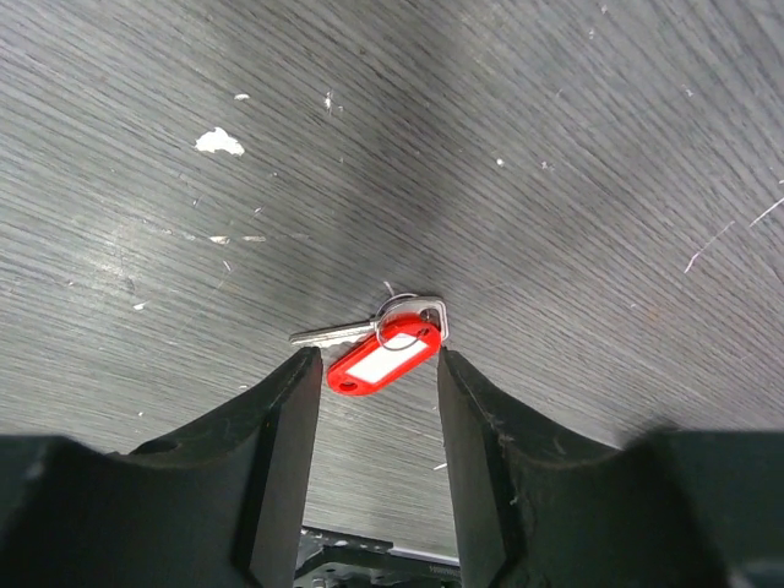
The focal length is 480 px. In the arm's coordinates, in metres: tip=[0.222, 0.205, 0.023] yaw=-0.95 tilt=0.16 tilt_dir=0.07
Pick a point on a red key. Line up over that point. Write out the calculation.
Red key: pixel (382, 349)
Going straight down, the gripper lands at: (376, 334)
Gap right in the image ≈ 0.003 m
Gap up in the image ≈ -0.008 m
Image right, in the arm's axes = (cos(yaw), sin(yaw)) = (cos(-0.95), sin(-0.95)) = (0.582, -0.813)
Image up, in the arm's axes = (-sin(yaw), cos(yaw)) = (0.813, 0.582)
Move = gap right * image right + gap up * image up = 0.003 * (0.582, -0.813) + (-0.008) * (0.813, 0.582) = (-0.005, -0.007) m
New position = tip + move = (0.222, 0.205) + (-0.005, -0.007) = (0.217, 0.198) m
Distance to move = sqrt((-0.005)^2 + (-0.007)^2) = 0.009 m
Lined up already (within 0.02 m)? 0.009 < 0.02, so yes
